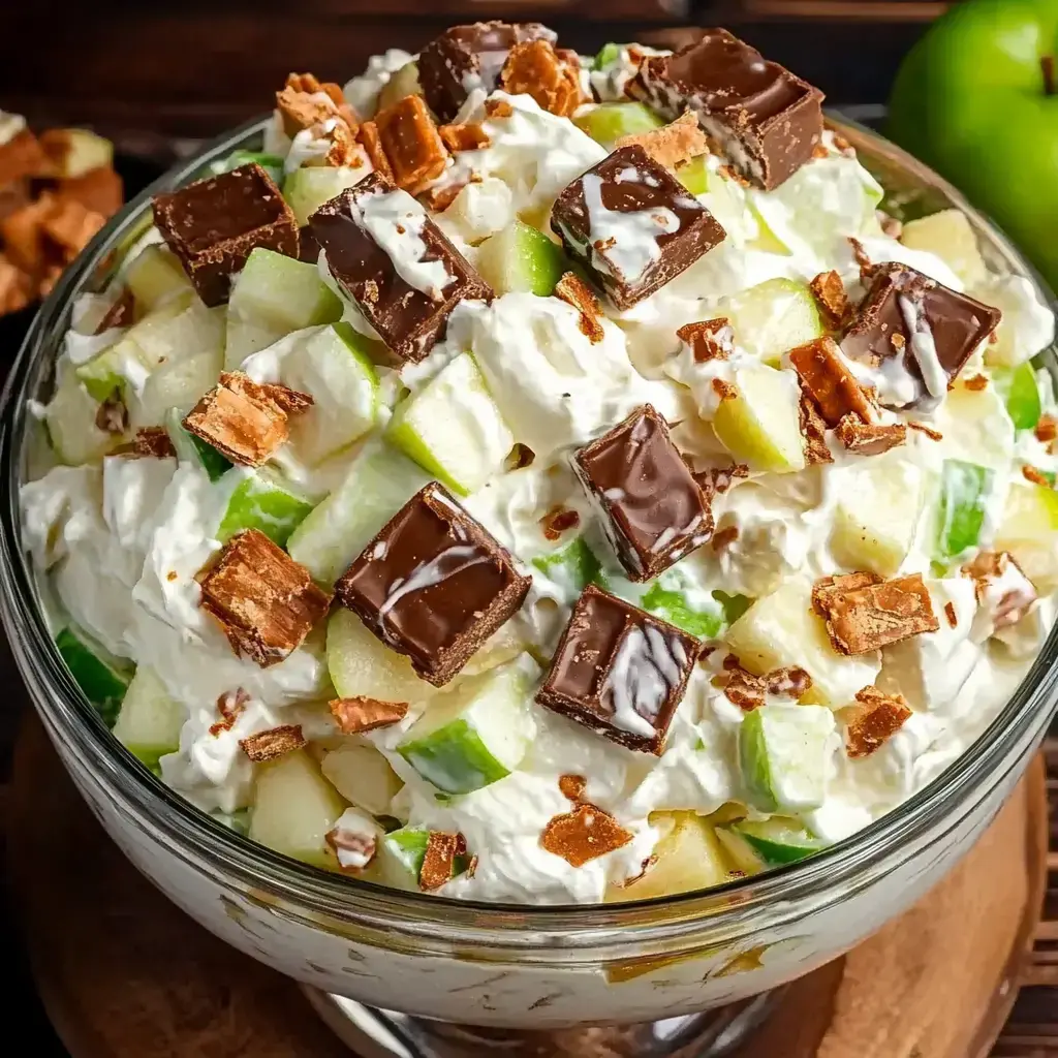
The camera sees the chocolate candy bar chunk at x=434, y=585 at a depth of 38.8 centimetres.
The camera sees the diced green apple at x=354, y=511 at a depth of 40.2 centimetres.
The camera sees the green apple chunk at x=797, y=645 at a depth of 39.4 centimetres.
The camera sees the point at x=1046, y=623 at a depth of 41.8 centimetres.
